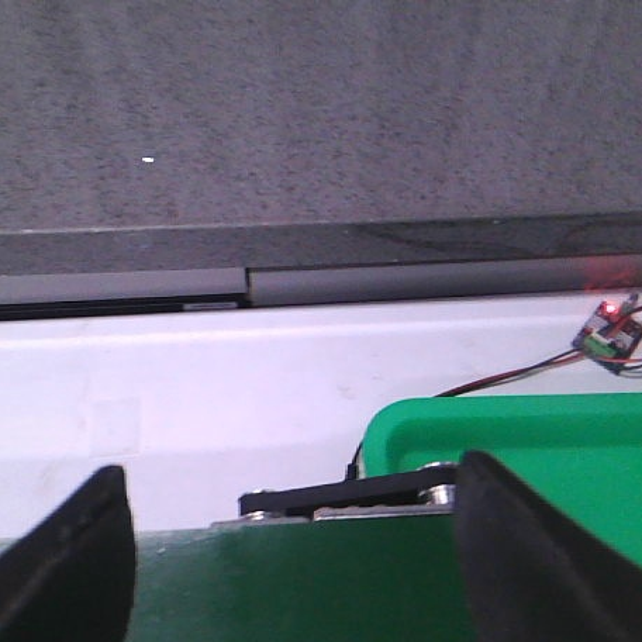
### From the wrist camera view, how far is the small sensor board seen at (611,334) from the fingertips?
That's about 16 inches.

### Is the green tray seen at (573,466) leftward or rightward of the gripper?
Right, no doubt.

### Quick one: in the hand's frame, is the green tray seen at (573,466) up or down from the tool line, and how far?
The gripper's vertical error to the green tray seen at (573,466), expressed in its own frame, is 6 inches down.

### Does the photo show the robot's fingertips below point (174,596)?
No.

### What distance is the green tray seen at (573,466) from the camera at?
Roughly 17 inches from the viewpoint.

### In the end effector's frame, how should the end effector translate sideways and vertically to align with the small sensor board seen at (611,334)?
The gripper should go 9 inches to the right and 4 inches down.

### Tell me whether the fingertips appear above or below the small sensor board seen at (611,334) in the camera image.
In the camera image, the fingertips are below the small sensor board seen at (611,334).

